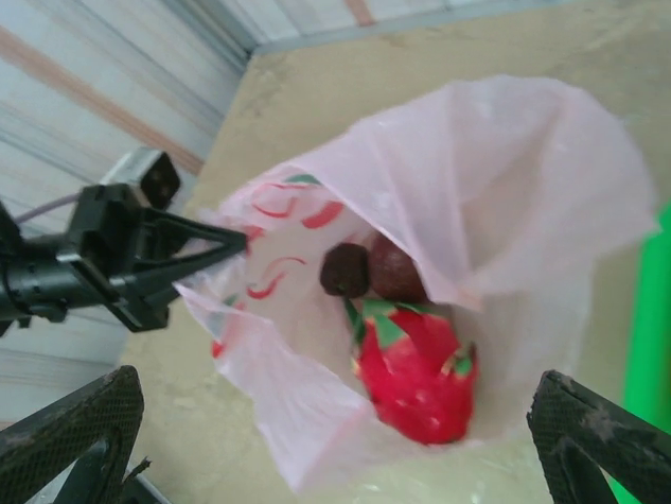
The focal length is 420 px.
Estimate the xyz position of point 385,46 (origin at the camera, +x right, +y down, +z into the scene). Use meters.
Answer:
(0.073, -0.301, 0.607)

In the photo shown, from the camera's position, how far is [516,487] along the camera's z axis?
1.110 ft

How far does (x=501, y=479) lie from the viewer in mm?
346

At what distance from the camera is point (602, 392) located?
12.98 inches

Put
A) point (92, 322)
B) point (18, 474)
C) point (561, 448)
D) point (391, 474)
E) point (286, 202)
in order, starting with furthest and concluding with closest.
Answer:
point (92, 322), point (391, 474), point (286, 202), point (561, 448), point (18, 474)

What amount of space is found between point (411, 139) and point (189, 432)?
494mm

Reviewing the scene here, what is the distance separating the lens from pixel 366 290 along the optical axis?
43.1cm

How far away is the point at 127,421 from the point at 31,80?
2.311 ft

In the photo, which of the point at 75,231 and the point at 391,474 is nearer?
the point at 75,231

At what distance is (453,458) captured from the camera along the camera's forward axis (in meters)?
0.37

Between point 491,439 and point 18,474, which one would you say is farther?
point 491,439

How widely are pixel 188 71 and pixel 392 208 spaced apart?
693 millimetres

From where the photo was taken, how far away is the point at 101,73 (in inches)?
26.11

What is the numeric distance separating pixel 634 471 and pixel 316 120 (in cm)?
61.6

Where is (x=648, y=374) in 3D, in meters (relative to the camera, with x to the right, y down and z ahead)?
(0.183, 0.071, 0.243)

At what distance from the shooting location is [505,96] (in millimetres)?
226

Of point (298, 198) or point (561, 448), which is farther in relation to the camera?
point (298, 198)

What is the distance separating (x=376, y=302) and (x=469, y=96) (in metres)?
0.22

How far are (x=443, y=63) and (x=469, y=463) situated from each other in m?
0.46

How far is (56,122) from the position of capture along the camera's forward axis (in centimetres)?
62.8

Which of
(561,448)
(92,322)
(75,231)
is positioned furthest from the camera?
(92,322)

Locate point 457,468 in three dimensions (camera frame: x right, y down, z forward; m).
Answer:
(0.107, 0.190, 0.366)

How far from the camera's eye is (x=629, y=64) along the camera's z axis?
0.41m
